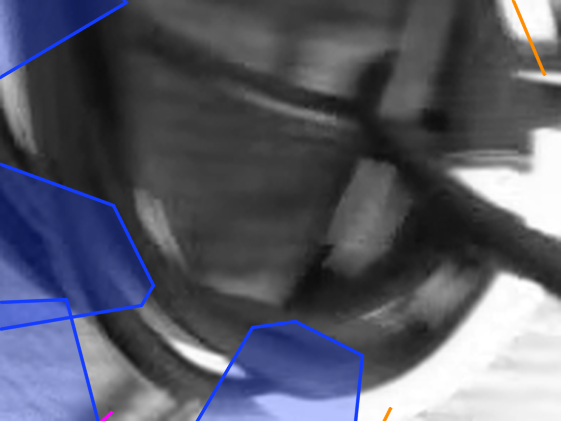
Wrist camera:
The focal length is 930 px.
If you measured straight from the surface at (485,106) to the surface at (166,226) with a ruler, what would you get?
Approx. 1.8 inches

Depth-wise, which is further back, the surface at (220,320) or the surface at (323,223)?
The surface at (323,223)

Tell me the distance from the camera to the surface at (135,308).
Approx. 3.8 inches

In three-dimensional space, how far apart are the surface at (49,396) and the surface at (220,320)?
Approx. 1.4 inches

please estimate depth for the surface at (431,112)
Approx. 5.1 inches

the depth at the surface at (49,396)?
Approx. 5.0 inches

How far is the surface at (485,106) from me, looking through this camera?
Approx. 5.1 inches

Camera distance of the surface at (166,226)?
Approx. 5.1 inches

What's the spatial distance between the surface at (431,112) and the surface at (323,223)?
Approx. 1.0 inches

